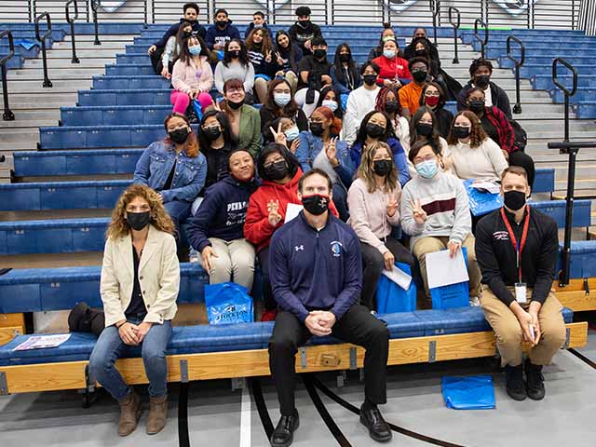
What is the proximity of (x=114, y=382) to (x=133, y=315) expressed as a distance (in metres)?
0.38

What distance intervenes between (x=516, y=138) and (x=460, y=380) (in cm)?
251

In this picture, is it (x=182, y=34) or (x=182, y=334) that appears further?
(x=182, y=34)

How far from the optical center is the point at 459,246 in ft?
11.1

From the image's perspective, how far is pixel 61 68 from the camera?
7443mm

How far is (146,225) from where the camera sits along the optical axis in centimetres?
300

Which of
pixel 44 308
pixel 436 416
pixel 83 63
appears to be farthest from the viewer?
pixel 83 63

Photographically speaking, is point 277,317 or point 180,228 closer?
point 277,317

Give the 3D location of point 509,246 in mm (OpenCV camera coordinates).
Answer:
(1194, 128, 3074)

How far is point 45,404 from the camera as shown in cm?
310

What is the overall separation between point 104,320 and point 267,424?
105cm

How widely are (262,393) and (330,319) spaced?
2.24 feet

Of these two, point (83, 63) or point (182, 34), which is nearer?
point (182, 34)

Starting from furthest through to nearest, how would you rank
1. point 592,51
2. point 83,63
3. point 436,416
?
point 592,51
point 83,63
point 436,416

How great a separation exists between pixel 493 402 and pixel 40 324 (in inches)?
108

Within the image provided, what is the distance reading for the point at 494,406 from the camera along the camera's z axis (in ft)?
9.45

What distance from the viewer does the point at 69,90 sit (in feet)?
22.1

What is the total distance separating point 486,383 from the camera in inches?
120

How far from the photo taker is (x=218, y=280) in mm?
3317

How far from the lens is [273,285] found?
2932mm

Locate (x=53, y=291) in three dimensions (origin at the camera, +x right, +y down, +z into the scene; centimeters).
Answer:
(-150, 41, 338)

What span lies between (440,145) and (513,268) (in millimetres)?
1427

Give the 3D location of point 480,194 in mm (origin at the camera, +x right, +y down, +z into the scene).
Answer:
(1329, -213, 3965)
